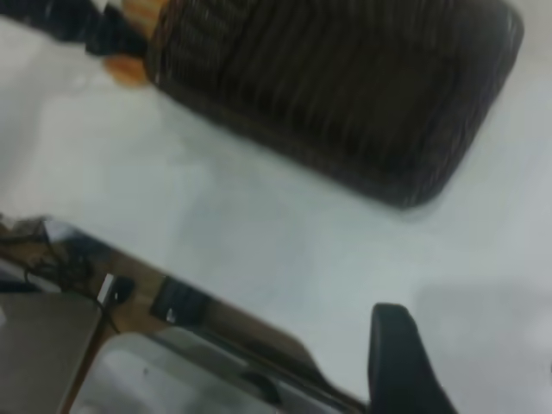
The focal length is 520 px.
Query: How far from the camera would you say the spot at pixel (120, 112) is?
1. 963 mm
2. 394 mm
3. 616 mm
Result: 3. 616 mm
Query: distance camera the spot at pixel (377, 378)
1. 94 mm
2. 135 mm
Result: 1. 94 mm
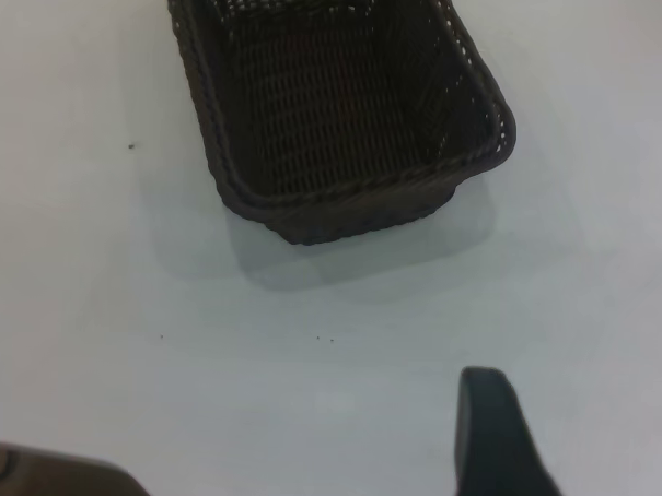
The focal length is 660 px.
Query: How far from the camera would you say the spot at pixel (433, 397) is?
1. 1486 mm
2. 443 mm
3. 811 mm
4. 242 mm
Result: 2. 443 mm
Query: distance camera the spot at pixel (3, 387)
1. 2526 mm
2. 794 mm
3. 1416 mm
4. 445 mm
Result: 4. 445 mm
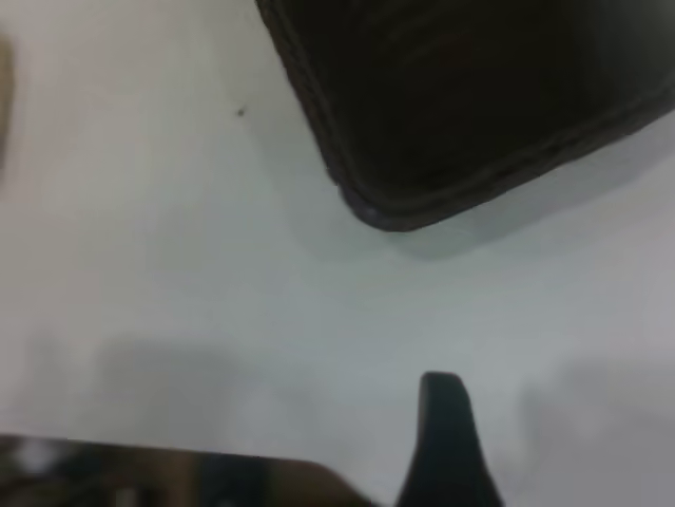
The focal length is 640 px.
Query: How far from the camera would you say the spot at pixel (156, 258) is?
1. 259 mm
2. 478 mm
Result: 2. 478 mm
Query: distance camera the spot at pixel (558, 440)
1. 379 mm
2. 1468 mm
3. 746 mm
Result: 1. 379 mm
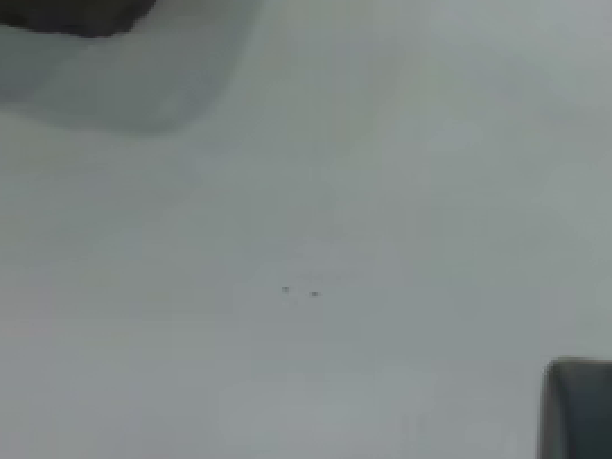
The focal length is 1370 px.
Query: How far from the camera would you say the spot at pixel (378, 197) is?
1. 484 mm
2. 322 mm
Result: 1. 484 mm
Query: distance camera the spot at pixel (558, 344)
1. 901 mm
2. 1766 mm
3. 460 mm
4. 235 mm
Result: 3. 460 mm
